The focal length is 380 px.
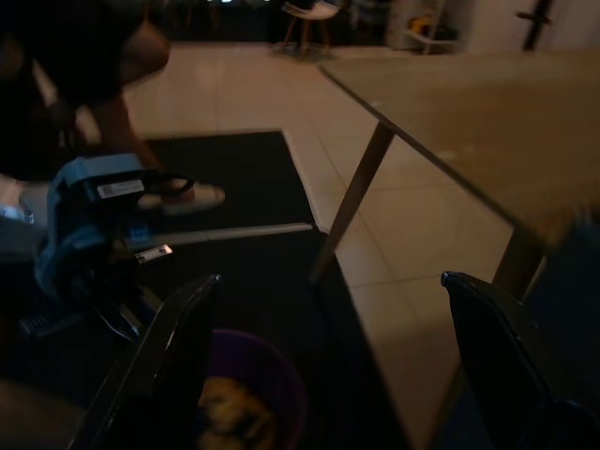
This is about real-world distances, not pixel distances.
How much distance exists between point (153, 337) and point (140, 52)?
111.3cm

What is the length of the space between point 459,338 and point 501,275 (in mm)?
437

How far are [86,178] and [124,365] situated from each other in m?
0.209

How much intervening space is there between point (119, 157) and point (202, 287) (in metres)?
0.207

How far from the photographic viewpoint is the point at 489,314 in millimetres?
85

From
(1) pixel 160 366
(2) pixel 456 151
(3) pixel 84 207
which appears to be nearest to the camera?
(1) pixel 160 366

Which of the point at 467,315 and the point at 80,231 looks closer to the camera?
the point at 467,315

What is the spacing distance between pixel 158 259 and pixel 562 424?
0.297m

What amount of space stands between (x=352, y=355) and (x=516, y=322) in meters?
0.957

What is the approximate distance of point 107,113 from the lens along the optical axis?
1.014 meters

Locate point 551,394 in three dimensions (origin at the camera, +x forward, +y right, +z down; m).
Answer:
(0.064, 0.043, 0.030)

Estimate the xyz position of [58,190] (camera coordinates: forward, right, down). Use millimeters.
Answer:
(254, -162, -20)

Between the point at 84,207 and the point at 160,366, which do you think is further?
the point at 84,207

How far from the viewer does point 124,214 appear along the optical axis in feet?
0.915

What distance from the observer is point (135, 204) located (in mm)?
283

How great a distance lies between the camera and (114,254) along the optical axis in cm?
28.4

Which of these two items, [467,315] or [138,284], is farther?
[138,284]

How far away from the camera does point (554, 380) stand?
0.218 ft

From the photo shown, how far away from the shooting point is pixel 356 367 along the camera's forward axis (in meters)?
0.945

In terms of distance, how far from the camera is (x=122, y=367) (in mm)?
71

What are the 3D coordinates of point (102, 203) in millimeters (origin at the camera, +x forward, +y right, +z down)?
(255, -133, -11)

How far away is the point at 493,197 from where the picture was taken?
0.423m

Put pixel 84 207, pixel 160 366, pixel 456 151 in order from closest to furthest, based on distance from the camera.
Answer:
pixel 160 366 → pixel 84 207 → pixel 456 151
